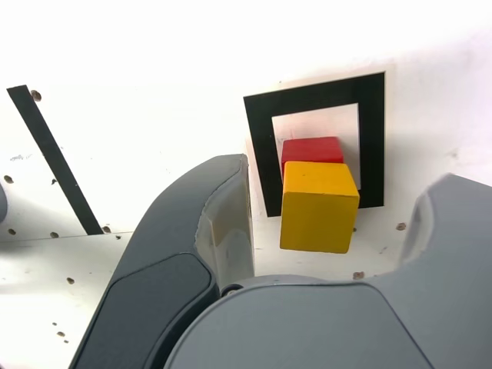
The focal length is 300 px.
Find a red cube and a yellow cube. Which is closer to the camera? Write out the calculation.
Red cube: pixel (321, 149), depth: about 20.5 cm
Yellow cube: pixel (320, 203), depth: about 15.9 cm
Comparison: 15.9 < 20.5
Closer to the camera: yellow cube
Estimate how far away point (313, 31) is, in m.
0.192
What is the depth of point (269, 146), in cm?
23.4
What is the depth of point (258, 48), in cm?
20.2
